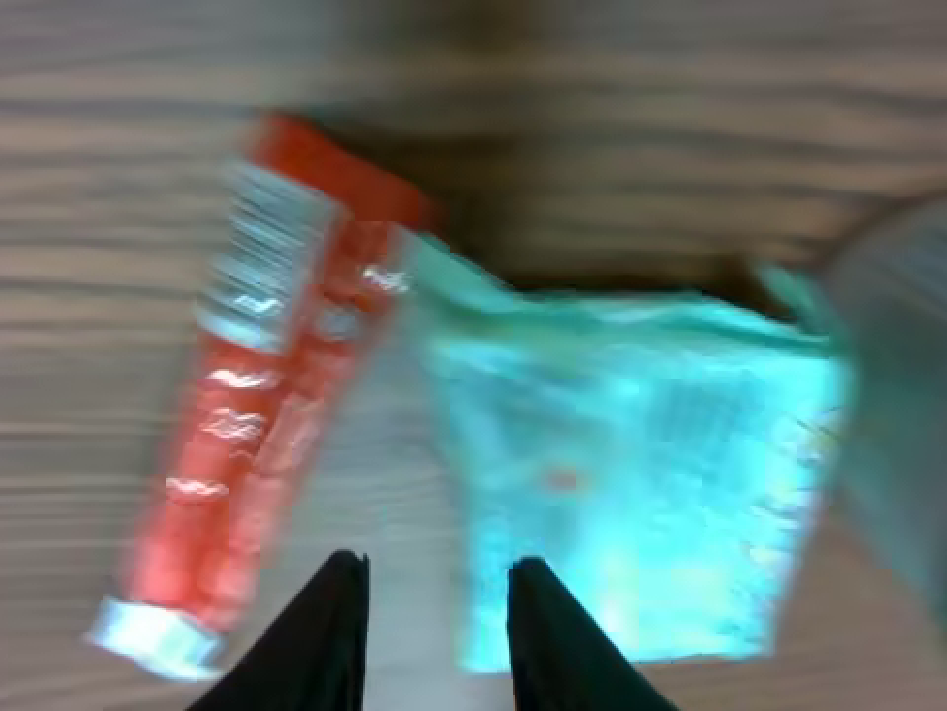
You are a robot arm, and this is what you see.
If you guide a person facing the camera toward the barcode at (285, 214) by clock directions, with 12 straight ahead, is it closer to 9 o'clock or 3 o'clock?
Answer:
3 o'clock
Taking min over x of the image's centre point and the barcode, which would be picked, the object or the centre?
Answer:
the object
